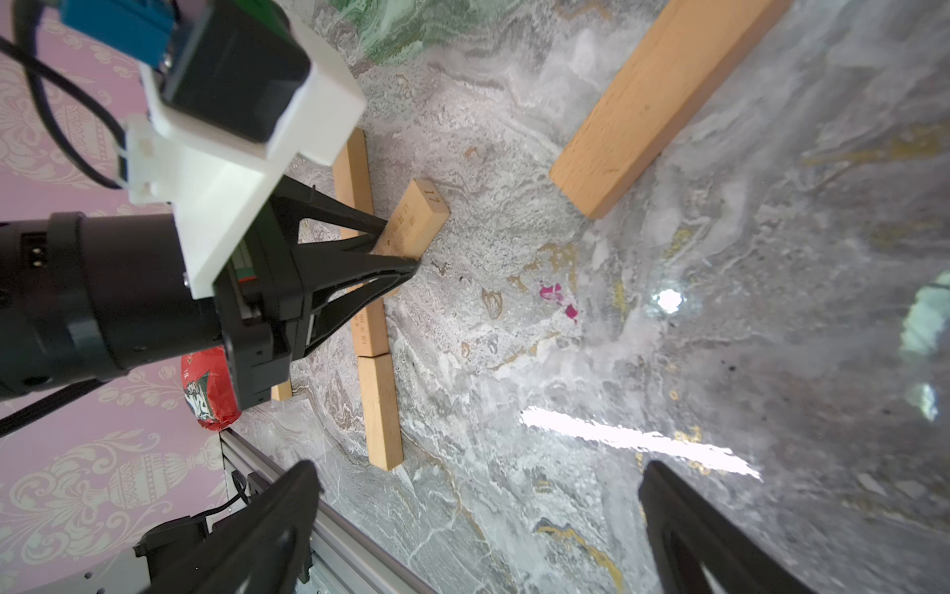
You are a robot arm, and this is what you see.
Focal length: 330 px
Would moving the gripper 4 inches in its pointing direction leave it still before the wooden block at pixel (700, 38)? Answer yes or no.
no
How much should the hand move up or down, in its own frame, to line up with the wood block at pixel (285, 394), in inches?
Move the gripper 7.0 inches down.
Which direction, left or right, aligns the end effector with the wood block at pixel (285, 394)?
That's left.
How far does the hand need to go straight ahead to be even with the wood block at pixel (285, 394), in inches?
8.8 inches forward.
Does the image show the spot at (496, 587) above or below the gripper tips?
The spot at (496, 587) appears below the gripper tips in the image.
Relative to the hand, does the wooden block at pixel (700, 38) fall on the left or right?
That's right.
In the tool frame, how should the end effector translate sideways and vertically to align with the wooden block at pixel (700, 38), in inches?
Go 2.6 inches right and 4.2 inches up.
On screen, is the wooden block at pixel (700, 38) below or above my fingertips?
The wooden block at pixel (700, 38) appears above the fingertips in the picture.
